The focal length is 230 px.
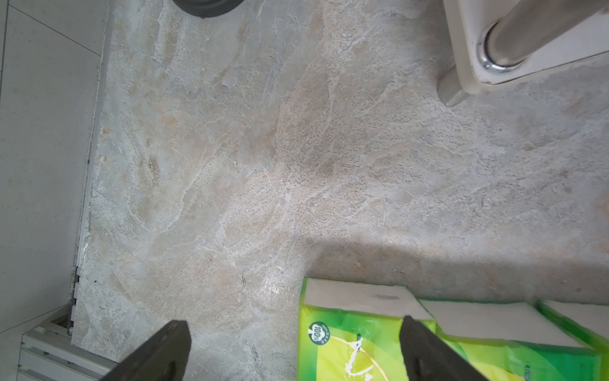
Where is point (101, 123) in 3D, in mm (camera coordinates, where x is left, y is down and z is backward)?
(228, -70, -253)

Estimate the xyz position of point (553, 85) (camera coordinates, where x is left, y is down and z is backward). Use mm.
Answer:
(-206, -81, -201)

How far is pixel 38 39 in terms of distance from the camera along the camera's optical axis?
0.769 feet

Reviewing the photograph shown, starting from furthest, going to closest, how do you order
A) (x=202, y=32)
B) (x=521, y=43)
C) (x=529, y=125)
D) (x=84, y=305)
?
1. (x=84, y=305)
2. (x=202, y=32)
3. (x=529, y=125)
4. (x=521, y=43)

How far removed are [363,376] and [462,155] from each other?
18.7 centimetres

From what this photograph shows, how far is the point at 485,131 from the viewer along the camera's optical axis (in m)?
0.208

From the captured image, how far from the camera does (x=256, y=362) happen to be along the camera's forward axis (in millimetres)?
239

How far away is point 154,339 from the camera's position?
3.01 inches

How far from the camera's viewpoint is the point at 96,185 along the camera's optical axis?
256 mm

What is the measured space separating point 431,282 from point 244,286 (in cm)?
18.3

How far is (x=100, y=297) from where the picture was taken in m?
0.259

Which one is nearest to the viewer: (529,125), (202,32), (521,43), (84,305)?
(521,43)

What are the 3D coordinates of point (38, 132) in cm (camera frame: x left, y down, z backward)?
(29.6, -6.1, -24.7)

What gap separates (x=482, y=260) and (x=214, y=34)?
0.327 meters

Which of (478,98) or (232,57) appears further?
(232,57)

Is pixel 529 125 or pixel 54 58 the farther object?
pixel 54 58

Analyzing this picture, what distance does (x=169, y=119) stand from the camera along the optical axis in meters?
0.243

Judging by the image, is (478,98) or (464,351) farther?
(478,98)

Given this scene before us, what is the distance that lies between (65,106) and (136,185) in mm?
132

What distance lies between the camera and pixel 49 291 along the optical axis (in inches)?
11.31

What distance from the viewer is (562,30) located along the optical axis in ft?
0.370

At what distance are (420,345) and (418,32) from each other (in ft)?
0.764

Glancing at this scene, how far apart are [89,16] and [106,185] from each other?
0.191m
